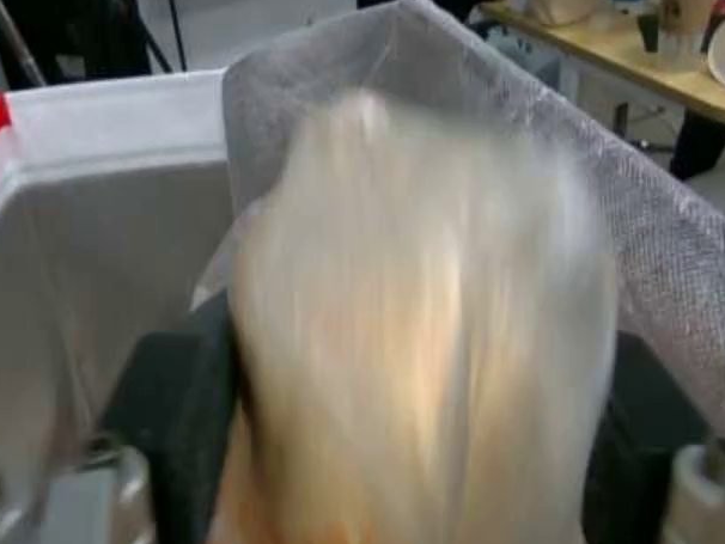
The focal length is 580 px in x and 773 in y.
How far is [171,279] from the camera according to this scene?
297 millimetres

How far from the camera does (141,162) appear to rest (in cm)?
27.6

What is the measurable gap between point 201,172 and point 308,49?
0.230 ft

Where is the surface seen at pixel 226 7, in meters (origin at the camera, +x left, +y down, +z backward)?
(0.580, -0.842, -2.454)

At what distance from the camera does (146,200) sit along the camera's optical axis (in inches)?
11.03

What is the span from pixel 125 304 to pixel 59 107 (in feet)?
0.255

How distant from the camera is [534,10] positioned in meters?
1.280

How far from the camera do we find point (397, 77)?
0.290 m

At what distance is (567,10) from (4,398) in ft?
3.997

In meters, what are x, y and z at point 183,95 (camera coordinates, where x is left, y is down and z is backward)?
(0.086, -0.064, -0.276)

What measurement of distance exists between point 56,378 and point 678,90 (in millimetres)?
1046

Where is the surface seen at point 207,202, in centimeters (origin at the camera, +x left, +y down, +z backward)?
(7.9, -2.6, -29.2)

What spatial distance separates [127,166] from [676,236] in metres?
0.230

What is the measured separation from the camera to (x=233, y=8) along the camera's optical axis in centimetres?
247.0

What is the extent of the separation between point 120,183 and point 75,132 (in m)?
0.026

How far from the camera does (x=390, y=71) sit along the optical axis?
0.290 meters

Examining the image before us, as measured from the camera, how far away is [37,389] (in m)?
0.252

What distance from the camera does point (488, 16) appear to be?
1407 millimetres
